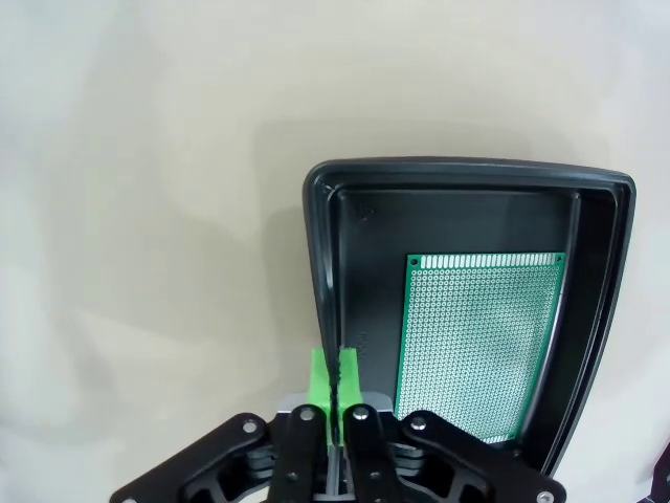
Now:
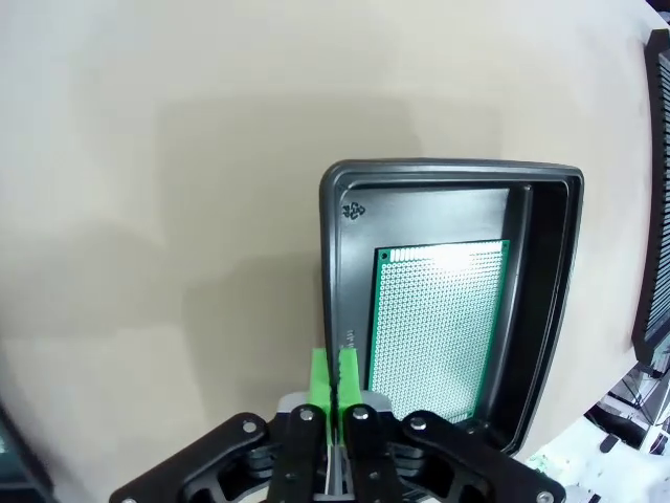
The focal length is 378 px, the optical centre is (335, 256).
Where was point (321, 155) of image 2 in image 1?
[57, 263]
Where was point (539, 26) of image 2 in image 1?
[474, 0]
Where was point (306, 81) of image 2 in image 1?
[35, 186]
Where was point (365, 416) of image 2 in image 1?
on the gripper
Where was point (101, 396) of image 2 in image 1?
out of view
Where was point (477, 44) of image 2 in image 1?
[280, 68]
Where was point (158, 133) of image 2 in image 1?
out of view
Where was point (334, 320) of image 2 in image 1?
moved
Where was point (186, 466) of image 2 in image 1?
on the gripper
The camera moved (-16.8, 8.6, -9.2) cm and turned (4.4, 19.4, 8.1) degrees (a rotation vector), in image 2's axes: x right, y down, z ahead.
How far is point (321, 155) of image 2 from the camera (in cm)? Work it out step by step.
Same point in image 1: (57, 263)
Lens distortion: too large to triangulate
Depth by eye ≈ 18.7 cm
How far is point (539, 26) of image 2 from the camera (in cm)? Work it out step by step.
Same point in image 1: (474, 0)
Lens distortion: too large to triangulate
Depth by eye ≈ 23.3 cm
